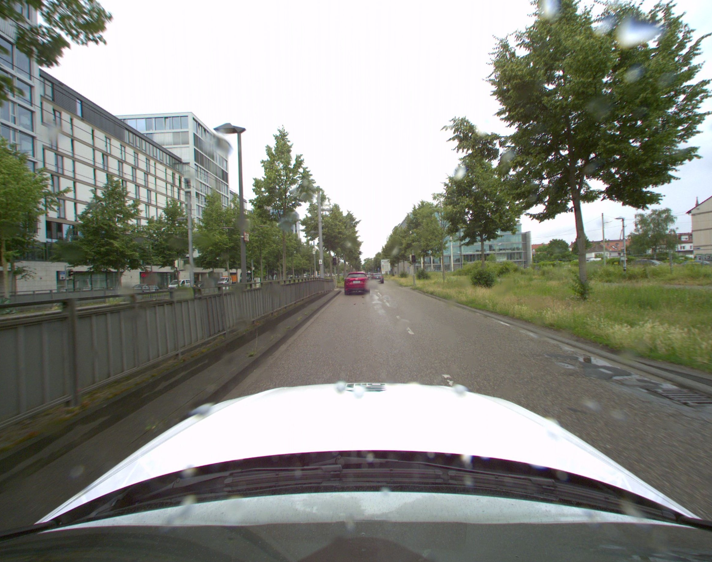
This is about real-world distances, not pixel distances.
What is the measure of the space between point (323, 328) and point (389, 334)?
1.96 m

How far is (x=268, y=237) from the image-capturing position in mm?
39805

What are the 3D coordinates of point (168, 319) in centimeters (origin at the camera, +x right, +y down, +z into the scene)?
(-245, 49, 388)

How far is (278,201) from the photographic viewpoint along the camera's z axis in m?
10.9

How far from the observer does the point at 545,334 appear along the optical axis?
22.6 feet

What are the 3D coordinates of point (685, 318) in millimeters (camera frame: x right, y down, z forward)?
(8359, 937, 7477)

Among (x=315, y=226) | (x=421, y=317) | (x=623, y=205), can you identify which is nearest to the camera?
(x=421, y=317)

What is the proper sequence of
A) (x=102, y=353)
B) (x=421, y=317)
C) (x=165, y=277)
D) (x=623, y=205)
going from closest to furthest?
(x=102, y=353) < (x=421, y=317) < (x=623, y=205) < (x=165, y=277)

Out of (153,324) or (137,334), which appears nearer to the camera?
(137,334)

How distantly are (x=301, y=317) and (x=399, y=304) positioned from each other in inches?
240

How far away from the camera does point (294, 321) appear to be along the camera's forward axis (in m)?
8.71

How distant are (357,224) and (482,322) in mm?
24680

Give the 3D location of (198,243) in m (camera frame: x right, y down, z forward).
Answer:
(-15.74, -3.75, 29.43)

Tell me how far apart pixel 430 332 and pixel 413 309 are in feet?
15.2

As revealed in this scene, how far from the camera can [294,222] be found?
12105 mm

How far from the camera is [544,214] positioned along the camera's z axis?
40.9ft

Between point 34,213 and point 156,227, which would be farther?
point 156,227

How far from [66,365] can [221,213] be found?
30.3m

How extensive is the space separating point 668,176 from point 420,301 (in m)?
10.0

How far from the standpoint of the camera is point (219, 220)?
2969 centimetres

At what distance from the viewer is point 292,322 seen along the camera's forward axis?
8550 mm

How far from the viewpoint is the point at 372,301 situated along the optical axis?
1565cm
